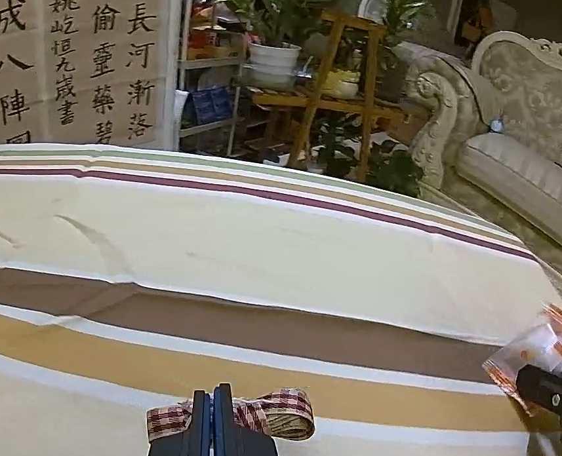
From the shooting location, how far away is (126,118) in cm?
91.8

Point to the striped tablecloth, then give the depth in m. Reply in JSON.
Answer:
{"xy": [8, 321], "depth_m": 0.161}

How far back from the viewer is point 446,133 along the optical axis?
1489 mm

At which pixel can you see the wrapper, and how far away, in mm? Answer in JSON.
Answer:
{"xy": [545, 351], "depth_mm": 196}

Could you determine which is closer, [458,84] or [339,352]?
[339,352]

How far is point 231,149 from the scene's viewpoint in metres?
1.538

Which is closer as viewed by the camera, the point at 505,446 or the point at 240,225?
the point at 505,446

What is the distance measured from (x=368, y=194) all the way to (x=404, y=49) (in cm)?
108.9

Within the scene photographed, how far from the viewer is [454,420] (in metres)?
0.169

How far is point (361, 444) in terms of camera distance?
0.492 ft

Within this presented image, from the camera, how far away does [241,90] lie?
1.173 metres

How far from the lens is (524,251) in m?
0.348

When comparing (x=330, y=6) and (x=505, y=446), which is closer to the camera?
(x=505, y=446)

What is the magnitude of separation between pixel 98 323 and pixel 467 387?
19.4 centimetres

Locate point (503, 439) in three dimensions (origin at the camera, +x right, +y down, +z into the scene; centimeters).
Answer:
(12.0, 9.9, 16.3)

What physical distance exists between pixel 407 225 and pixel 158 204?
0.643ft

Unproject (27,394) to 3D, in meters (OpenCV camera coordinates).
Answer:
(-0.105, 0.067, 0.132)

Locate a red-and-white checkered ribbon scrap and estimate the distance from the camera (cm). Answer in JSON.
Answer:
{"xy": [286, 411], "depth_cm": 12.0}

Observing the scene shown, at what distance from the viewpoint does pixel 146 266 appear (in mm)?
215

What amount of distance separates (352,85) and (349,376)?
115.3 cm
